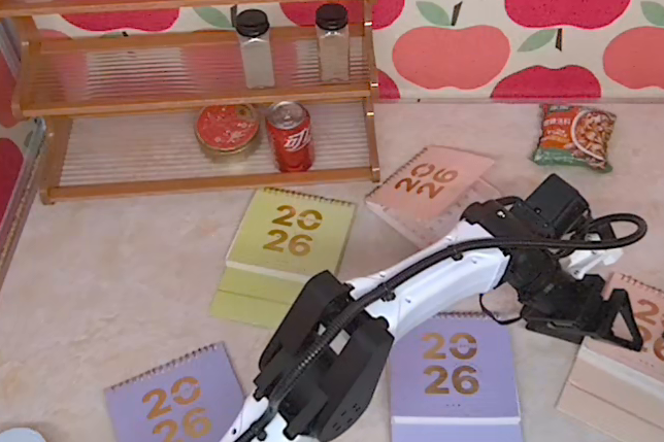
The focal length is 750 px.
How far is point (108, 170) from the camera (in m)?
1.148
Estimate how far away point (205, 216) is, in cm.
108.2
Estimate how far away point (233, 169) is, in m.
1.160
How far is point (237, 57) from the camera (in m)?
0.991
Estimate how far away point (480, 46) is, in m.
1.183
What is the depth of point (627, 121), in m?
1.204
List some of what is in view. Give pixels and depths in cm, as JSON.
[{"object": "green orange snack packet", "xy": [565, 135], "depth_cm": 115.9}, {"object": "wooden spice rack shelf", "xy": [233, 69], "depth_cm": 100.7}, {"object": "flat red tin can", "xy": [226, 131], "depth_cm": 112.8}, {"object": "red soda can", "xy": [289, 120], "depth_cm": 104.7}]
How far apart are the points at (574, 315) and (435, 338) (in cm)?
18.1
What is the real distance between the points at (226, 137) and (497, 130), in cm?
42.3
